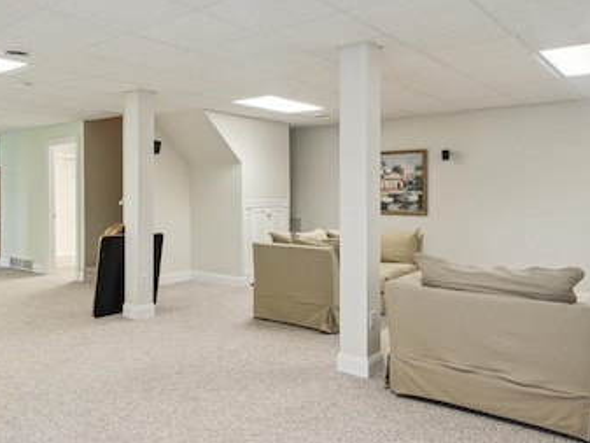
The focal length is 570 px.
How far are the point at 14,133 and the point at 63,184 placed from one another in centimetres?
141

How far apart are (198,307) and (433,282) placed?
3.39 meters

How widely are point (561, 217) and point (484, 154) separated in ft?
3.81

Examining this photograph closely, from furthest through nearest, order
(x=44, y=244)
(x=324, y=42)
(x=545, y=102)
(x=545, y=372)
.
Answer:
(x=44, y=244)
(x=545, y=102)
(x=324, y=42)
(x=545, y=372)

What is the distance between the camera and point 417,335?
11.9 ft

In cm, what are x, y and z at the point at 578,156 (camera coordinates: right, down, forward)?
(314, -72, 706)

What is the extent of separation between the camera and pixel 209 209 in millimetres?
8321

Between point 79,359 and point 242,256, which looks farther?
point 242,256

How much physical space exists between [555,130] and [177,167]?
486cm

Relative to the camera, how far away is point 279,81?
548 centimetres

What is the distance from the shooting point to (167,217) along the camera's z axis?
26.7ft

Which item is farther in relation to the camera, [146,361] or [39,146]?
[39,146]

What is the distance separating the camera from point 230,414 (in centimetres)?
325

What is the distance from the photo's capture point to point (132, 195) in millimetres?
5803

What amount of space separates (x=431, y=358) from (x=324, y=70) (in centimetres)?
264

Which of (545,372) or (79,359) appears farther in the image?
(79,359)

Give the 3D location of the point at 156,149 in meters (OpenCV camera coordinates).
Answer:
(-1.99, -1.02, 7.92)

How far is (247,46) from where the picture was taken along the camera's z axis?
4173mm

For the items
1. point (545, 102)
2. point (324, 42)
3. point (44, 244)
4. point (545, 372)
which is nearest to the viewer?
point (545, 372)

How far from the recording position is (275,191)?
871 cm

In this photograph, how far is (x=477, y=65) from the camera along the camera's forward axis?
504 cm

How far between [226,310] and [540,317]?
3.67m

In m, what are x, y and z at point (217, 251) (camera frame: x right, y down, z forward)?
(-1.15, 0.44, 8.22)
